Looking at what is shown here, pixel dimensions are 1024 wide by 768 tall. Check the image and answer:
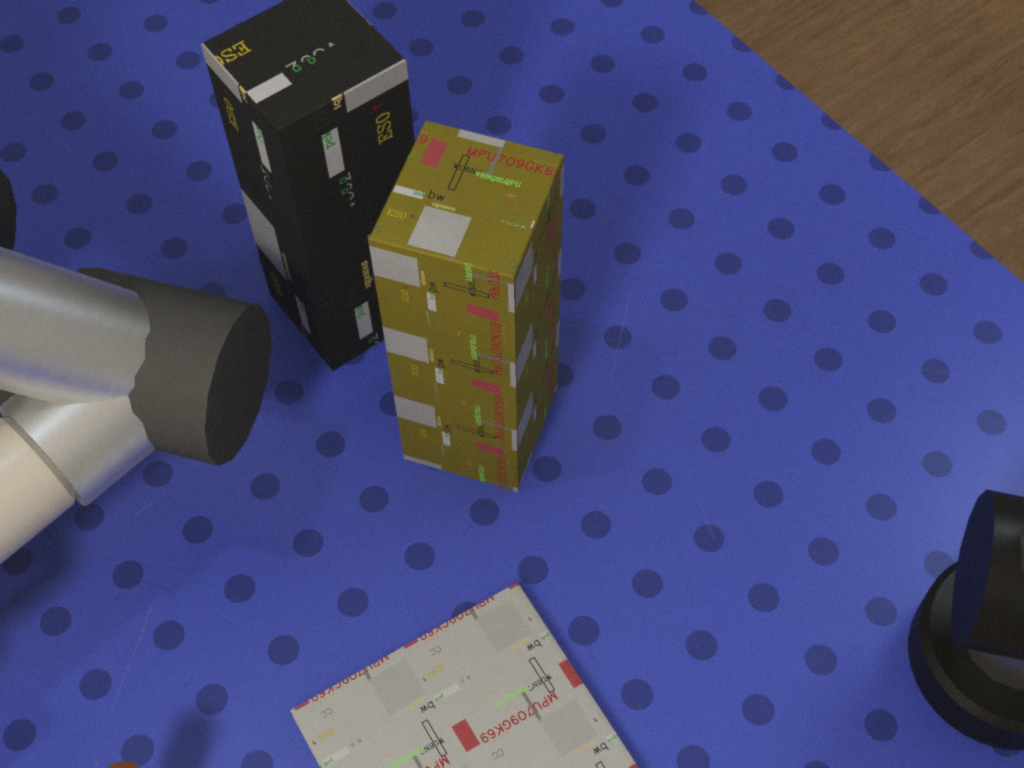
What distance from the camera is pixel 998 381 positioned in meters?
0.845

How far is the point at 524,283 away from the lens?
0.659 metres

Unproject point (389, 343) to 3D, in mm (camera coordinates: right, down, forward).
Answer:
(-61, -20, 716)

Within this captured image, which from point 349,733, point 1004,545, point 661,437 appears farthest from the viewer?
point 661,437

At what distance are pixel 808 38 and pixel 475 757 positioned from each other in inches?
67.55

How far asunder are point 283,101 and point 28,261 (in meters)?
0.139

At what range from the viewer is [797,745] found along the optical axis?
0.734 m

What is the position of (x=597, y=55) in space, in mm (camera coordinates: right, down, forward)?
(59, -226, 984)

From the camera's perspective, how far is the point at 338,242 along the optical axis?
76.3 centimetres

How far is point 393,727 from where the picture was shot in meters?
0.730

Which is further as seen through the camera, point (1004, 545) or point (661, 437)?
point (661, 437)

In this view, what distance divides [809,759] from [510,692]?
0.156 meters

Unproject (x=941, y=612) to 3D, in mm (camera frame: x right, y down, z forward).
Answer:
(220, 117, 733)

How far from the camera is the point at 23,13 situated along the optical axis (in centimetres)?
101.1

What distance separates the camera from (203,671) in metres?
0.758

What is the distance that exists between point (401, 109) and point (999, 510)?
346mm

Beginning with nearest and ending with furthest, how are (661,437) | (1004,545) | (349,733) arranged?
(1004,545) < (349,733) < (661,437)

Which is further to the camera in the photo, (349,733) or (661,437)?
(661,437)

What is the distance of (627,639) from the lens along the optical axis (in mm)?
765

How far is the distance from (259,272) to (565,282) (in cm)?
19.1

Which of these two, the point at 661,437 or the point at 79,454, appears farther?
the point at 661,437

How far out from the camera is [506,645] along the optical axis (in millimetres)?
752

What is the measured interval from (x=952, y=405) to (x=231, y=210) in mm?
462
